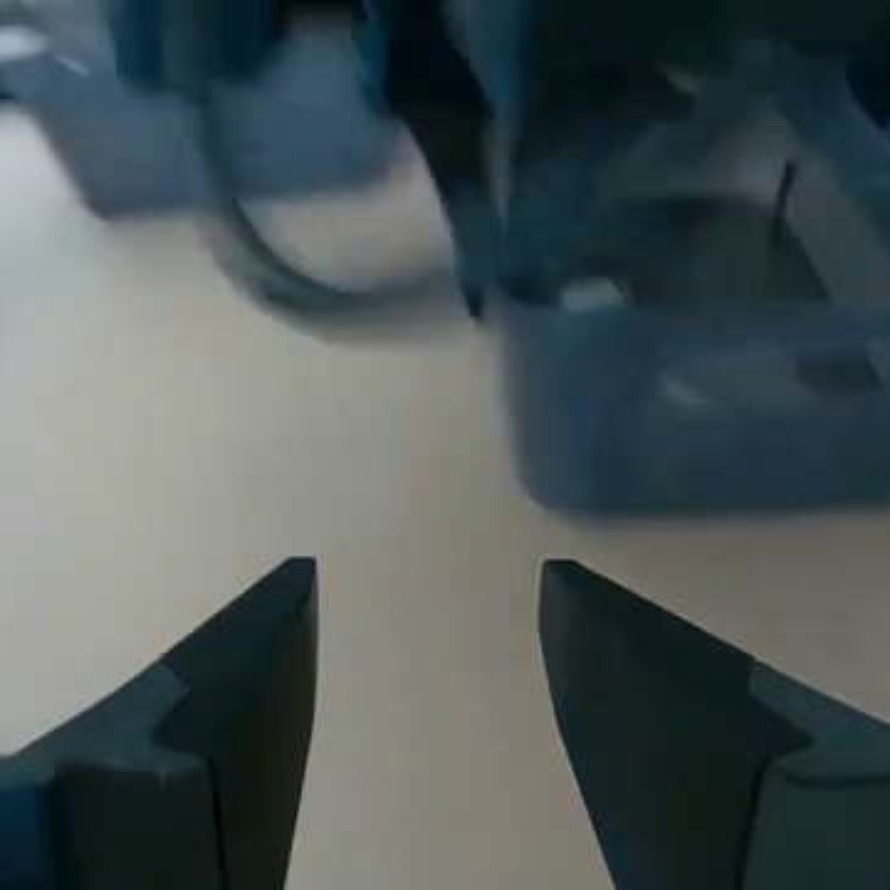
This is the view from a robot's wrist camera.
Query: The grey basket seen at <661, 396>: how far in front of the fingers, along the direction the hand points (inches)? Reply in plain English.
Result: The fingertips would come level with the grey basket seen at <661, 396> after a forward move of 4.8 in.
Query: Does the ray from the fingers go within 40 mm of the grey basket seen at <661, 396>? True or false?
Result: false
